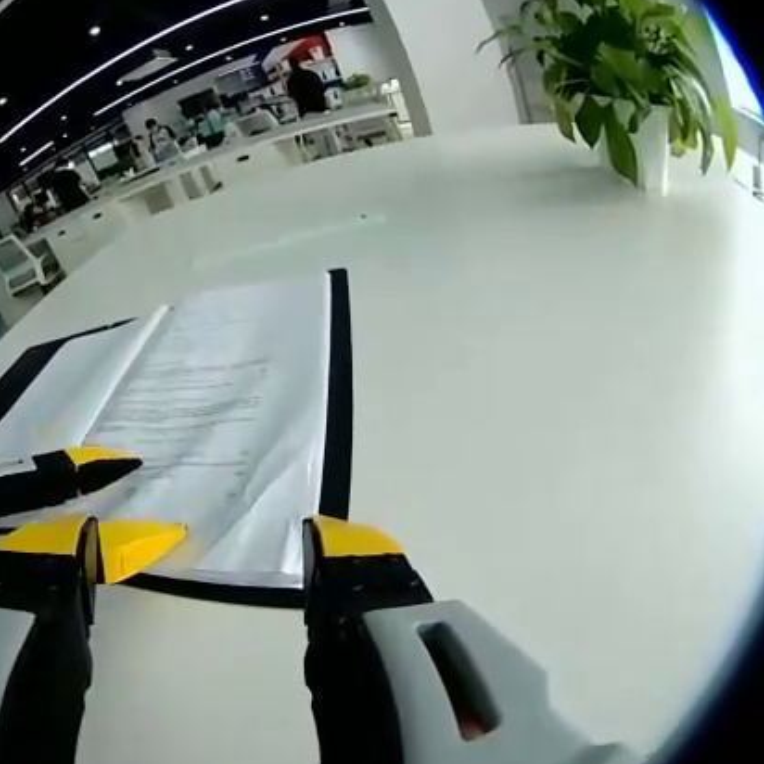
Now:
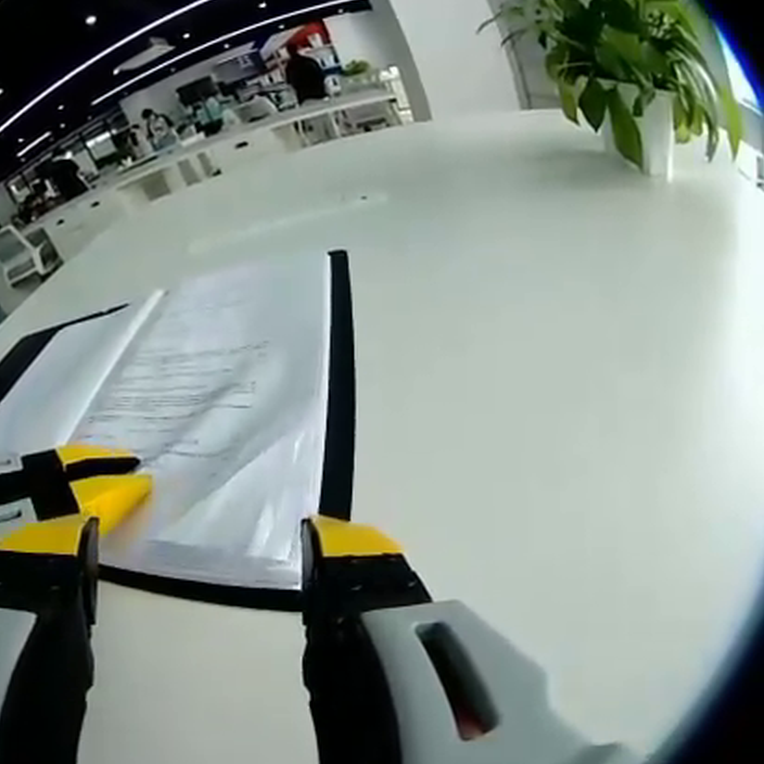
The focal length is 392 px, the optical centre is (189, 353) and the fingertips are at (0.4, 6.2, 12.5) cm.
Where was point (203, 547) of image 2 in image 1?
[209, 550]
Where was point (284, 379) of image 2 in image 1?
[286, 393]
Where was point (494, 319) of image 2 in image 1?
[487, 335]
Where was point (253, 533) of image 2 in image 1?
[256, 536]
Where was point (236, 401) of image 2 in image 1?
[240, 414]
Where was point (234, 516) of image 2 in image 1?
[238, 520]
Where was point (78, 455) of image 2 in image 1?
[90, 456]
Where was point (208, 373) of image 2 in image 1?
[212, 387]
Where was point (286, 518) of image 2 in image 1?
[289, 520]
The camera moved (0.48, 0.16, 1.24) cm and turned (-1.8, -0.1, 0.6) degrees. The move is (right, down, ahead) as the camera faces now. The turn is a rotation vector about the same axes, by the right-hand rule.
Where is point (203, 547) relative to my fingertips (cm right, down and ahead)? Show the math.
In image 1: (209, 550)
Lens distortion: too large to triangulate
Depth ≈ 16.0 cm
Right of the camera ≈ 0.6 cm
Down from the camera ≈ 8.7 cm
From the fingertips = (right, down, depth) - fingertips = (0.6, 8.7, 16.0) - (0.4, 6.2, 12.5) = (0.2, 2.5, 3.5) cm
Is that point where the fingertips would close? no
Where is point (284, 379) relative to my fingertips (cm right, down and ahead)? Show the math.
In image 1: (286, 393)
Lens distortion: small
Corrected for the turn = (286, 393) rotated by (1.8, 0.1, -0.6) degrees = (287, 380)
Parallax in x = 287 - 284 = 3 px, too small to triangulate
Depth ≈ 23.2 cm
Right of the camera = (x - centre x) · depth / focal length = (284 - 189) · 23.2 / 392 = 5.6 cm
Down from the camera = (y - centre y) · depth / focal length = (379 - 353) · 23.2 / 392 = 1.5 cm
From the fingertips = (right, down, depth) - fingertips = (5.6, 1.5, 23.2) - (0.4, 6.2, 12.5) = (5.2, -4.7, 10.7) cm
Is that point where the fingertips would close? no
